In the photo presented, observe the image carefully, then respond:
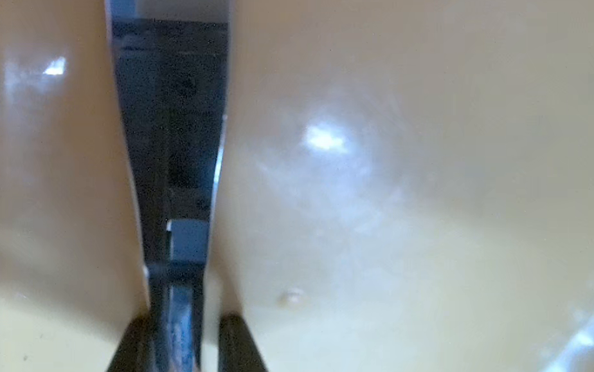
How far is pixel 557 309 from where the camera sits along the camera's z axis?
115mm

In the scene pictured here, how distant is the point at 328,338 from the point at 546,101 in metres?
0.063

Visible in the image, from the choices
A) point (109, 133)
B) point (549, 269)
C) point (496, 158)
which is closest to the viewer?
point (109, 133)

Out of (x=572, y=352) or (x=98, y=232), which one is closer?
(x=98, y=232)

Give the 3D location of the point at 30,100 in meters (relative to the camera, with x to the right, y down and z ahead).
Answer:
(-0.039, -0.011, 0.055)

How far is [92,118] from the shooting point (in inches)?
2.33

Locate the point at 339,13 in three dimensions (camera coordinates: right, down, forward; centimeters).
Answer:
(0.5, -2.1, 5.8)

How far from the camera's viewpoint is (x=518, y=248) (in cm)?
9.8

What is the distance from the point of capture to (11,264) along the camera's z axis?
0.073 m

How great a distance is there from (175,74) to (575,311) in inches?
3.97

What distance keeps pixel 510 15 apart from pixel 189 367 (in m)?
0.084

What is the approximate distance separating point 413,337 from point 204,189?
0.065 metres

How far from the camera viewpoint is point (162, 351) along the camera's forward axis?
0.093 metres

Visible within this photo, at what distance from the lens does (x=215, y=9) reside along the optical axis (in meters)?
0.054

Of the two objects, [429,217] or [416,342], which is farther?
[416,342]

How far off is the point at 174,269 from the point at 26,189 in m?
0.030

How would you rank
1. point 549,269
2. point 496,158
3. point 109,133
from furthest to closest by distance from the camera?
1. point 549,269
2. point 496,158
3. point 109,133

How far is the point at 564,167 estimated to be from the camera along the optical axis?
86 mm

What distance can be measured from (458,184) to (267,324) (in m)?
0.047

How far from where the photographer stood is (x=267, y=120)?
66mm

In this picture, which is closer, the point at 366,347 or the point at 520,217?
the point at 520,217

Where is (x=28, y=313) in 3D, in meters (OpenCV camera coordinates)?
(-0.054, 0.024, 0.082)

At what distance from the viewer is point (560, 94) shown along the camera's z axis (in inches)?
2.97
